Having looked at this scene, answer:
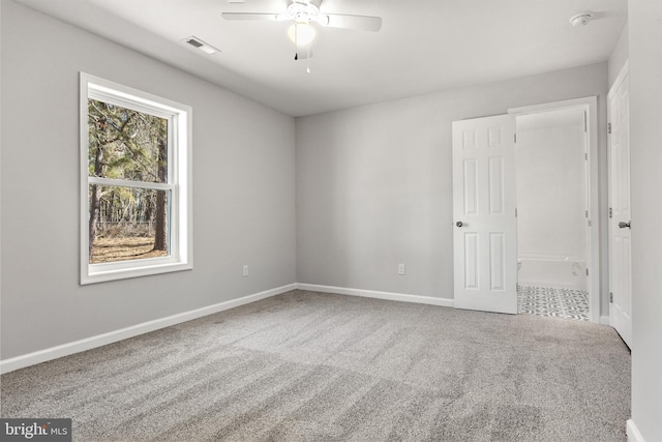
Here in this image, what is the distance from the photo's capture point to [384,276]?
181 inches

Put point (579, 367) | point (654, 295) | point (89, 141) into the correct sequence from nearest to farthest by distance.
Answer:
point (654, 295) < point (579, 367) < point (89, 141)

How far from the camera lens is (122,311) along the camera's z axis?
3057mm

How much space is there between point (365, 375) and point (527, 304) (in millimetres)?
2860

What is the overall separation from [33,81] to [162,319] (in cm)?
213

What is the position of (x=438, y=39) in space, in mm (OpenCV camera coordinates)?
(883, -1493, 2977)

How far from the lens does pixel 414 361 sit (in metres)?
2.52

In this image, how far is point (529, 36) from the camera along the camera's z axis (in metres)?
2.94

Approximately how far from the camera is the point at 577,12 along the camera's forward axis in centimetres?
260

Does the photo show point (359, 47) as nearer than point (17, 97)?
No

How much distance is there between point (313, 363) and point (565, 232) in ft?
16.2

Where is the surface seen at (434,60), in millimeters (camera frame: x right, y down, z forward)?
(973, -1501, 3379)

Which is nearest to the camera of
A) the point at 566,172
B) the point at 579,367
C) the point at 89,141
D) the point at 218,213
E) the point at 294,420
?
the point at 294,420

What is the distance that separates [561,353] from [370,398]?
1.61 m

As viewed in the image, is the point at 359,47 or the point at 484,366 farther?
the point at 359,47

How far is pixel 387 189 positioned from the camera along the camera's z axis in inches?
180

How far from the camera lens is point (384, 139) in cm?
457

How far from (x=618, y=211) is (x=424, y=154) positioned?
1948mm

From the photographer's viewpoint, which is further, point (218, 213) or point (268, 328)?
point (218, 213)

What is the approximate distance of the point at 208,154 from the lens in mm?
3863

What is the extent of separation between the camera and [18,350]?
2.42 meters

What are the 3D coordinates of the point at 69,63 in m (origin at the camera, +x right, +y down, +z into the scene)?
(-1.97, -1.18, 2.72)

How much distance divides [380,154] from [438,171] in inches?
30.7
